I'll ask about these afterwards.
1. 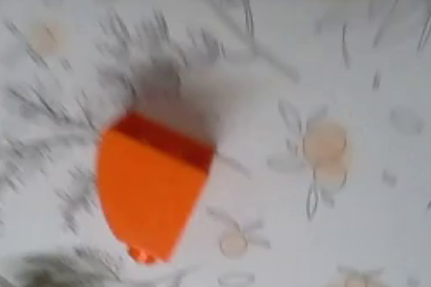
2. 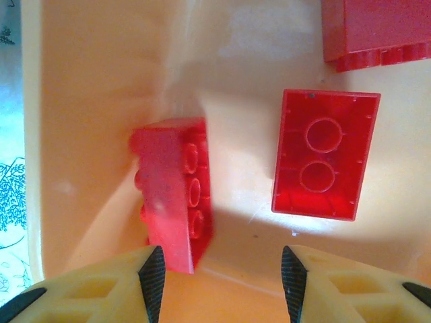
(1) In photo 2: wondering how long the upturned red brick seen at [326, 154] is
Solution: 4.8 cm
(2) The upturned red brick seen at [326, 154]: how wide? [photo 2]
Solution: 3.1 cm
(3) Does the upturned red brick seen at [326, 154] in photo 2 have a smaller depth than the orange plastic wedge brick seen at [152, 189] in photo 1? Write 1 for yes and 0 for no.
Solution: 1
